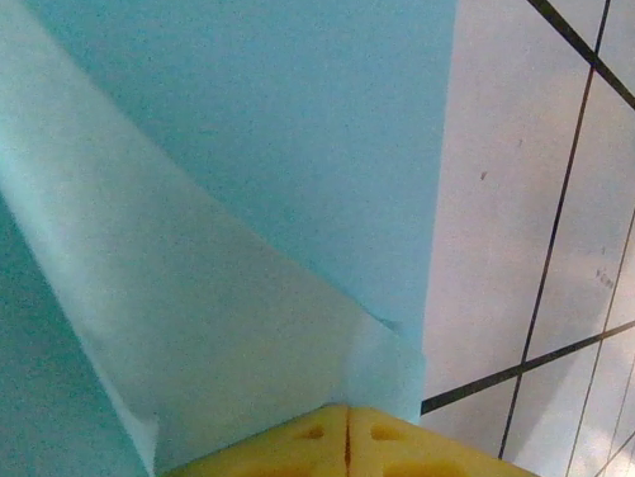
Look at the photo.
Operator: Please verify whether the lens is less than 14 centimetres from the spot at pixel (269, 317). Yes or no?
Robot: Yes
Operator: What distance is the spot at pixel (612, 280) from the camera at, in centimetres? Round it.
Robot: 23 centimetres
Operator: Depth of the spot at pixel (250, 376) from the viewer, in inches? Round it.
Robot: 3 inches
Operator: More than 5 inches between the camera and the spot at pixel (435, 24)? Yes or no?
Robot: No
